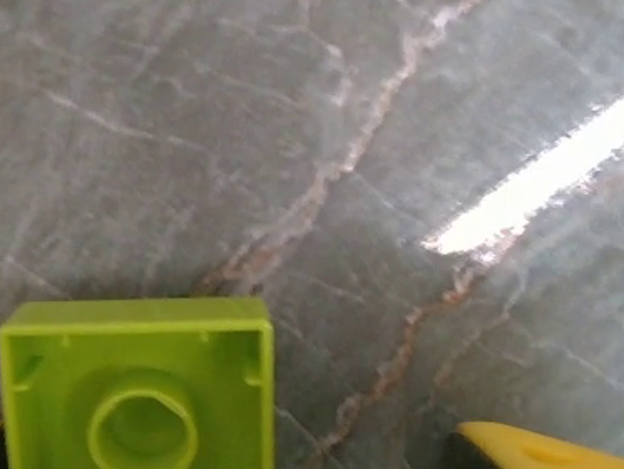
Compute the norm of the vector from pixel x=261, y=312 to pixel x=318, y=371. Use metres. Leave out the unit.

0.019

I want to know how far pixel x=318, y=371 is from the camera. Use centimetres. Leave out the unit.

9.3

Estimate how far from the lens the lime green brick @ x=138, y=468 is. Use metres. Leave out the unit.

0.081

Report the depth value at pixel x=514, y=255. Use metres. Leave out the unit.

0.094

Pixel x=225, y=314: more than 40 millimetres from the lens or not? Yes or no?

yes

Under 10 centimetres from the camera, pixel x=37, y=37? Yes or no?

yes

